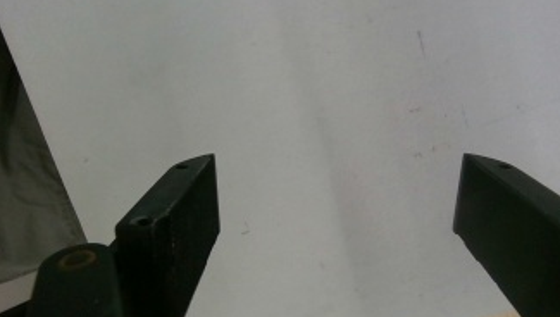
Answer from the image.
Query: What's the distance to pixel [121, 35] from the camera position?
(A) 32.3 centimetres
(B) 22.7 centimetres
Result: B
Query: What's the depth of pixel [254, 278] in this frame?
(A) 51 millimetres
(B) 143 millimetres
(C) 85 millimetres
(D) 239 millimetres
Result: D
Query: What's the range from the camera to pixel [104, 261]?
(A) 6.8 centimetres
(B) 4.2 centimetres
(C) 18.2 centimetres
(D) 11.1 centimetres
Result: A
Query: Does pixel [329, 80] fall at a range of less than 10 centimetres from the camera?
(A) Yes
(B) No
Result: B
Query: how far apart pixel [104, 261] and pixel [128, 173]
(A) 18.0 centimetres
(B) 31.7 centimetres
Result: A
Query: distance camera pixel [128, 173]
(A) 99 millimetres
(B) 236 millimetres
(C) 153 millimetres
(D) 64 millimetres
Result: B
